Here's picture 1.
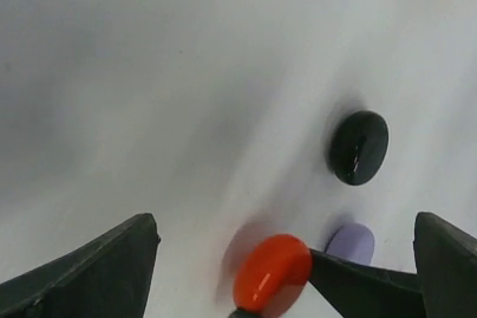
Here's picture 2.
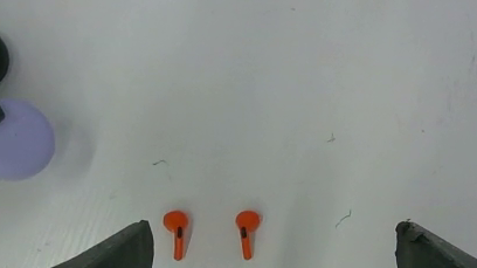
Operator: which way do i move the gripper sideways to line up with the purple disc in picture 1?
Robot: right
